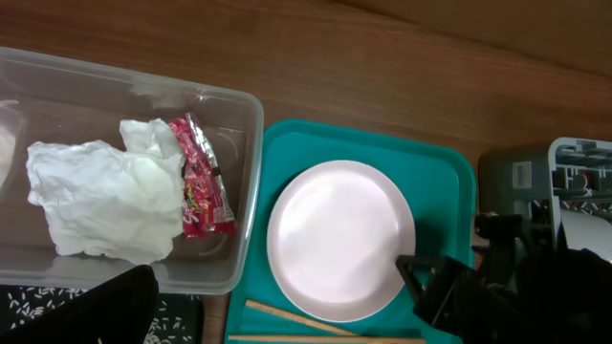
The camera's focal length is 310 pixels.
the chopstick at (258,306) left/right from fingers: 55 mm left
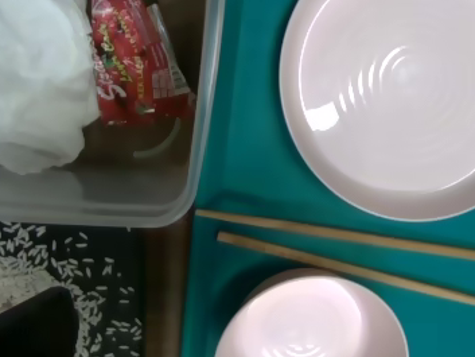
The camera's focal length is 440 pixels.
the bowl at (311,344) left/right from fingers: 17 mm right
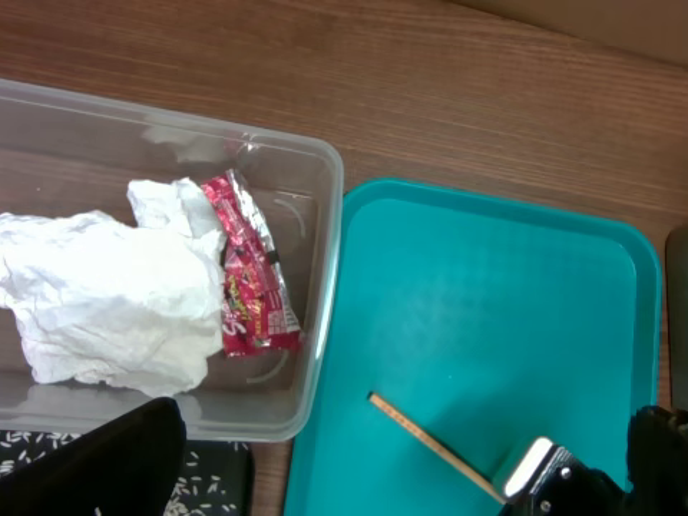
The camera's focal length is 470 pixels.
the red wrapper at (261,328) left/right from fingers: 110 mm left
